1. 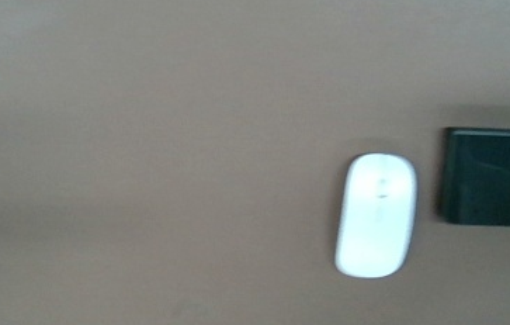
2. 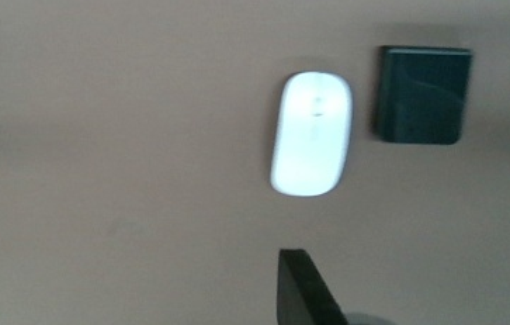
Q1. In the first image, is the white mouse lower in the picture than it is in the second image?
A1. Yes

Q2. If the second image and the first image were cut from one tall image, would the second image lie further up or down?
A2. Down

